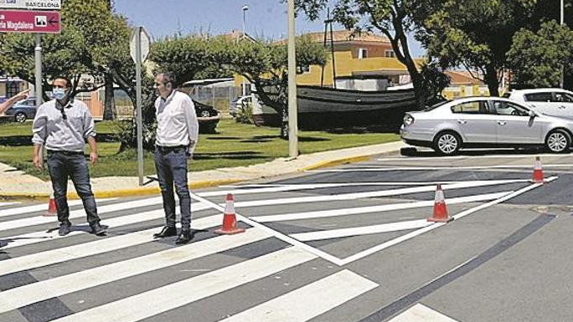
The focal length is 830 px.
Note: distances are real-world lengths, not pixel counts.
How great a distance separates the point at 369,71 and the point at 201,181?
49079mm

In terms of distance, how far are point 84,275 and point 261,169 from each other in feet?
35.5

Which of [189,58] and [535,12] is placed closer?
[189,58]

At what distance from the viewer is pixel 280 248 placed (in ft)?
29.6

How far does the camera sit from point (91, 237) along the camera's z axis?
9.90 metres

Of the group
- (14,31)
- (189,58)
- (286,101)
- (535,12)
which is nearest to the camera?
(14,31)

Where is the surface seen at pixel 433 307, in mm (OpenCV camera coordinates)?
(1166, 1163, 6530)

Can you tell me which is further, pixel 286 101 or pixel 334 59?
pixel 334 59

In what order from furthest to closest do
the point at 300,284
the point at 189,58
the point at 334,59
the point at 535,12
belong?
the point at 334,59, the point at 535,12, the point at 189,58, the point at 300,284

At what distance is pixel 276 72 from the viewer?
1161 inches

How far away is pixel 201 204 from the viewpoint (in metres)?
12.7

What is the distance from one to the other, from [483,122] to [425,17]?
1154 cm

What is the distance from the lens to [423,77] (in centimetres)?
3547

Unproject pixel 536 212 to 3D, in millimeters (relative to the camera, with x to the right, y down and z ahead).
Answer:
(3428, 712, 11275)

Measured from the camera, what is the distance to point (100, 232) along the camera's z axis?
32.7ft

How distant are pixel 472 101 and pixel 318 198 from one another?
9238 millimetres

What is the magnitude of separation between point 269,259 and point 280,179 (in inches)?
341

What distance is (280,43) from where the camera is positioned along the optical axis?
91.6 ft

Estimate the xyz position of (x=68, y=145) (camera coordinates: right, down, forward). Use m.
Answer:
(-2.63, -0.19, 9.98)

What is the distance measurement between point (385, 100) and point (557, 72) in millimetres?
10189

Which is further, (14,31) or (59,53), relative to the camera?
(59,53)

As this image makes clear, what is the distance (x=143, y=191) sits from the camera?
14.6m

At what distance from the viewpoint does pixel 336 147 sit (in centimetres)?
2508
